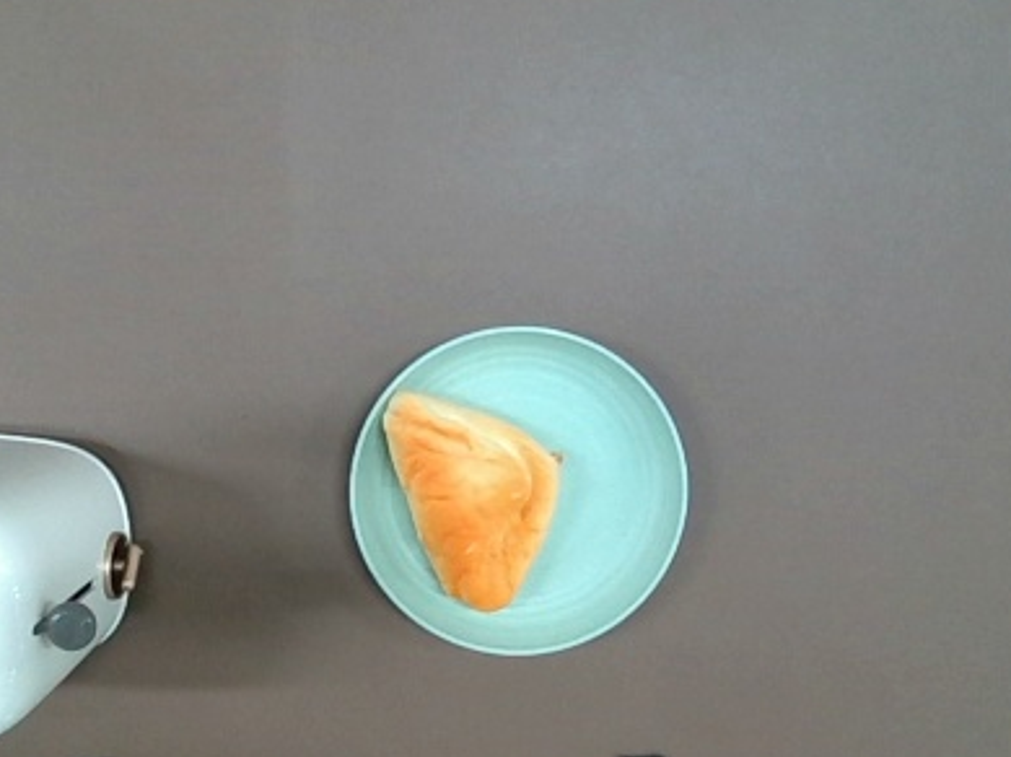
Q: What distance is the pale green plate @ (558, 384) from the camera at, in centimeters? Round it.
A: About 60 cm.
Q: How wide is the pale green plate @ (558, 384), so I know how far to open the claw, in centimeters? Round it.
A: About 20 cm.
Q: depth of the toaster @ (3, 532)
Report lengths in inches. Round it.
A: About 19 in.
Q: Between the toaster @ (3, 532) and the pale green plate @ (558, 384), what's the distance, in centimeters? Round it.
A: About 31 cm.
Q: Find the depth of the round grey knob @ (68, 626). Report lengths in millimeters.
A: About 484 mm.
